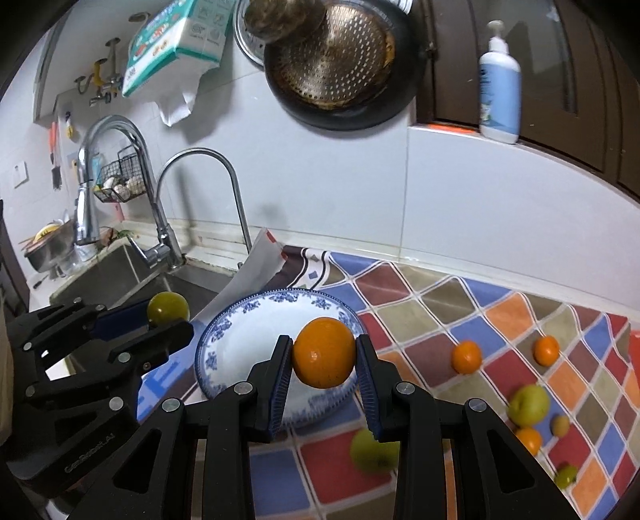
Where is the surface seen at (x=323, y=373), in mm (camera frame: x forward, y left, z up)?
(105, 0, -44)

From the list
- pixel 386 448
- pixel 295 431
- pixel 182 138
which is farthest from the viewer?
pixel 182 138

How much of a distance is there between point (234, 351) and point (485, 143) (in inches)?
16.86

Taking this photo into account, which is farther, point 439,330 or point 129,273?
point 129,273

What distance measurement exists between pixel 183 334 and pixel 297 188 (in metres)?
0.330

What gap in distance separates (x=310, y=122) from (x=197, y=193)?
33.9 cm

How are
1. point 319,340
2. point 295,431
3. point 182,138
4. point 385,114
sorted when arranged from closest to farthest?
point 319,340
point 295,431
point 385,114
point 182,138

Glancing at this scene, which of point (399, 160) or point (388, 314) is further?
point (388, 314)

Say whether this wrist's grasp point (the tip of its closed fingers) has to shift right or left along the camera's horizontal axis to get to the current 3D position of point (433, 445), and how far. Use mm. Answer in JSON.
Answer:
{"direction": "right", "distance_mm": 29}

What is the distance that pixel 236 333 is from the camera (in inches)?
12.64

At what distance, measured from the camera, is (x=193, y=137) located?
1.367ft

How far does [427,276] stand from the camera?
0.352 metres

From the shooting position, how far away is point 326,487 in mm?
162

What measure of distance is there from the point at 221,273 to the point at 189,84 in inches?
15.22

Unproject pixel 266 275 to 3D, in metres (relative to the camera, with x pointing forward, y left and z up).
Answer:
(0.415, 0.098, 0.000)

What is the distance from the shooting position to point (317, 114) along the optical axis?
28.3cm

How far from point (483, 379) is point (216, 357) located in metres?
0.338

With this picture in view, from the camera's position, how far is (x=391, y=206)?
349 millimetres

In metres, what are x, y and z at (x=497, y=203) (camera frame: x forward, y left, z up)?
(0.271, -0.241, 0.100)

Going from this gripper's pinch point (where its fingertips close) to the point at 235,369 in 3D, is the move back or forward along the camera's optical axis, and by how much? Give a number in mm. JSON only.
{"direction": "forward", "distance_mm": 145}

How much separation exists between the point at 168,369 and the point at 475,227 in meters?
0.496

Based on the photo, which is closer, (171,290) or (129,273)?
(171,290)

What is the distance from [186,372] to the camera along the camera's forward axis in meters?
0.277

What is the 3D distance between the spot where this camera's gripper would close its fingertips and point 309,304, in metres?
0.232

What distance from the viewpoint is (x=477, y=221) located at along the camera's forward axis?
300mm

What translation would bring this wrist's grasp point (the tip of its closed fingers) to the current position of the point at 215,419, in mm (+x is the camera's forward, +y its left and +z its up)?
(-68, 34, -8)

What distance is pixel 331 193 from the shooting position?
0.378m
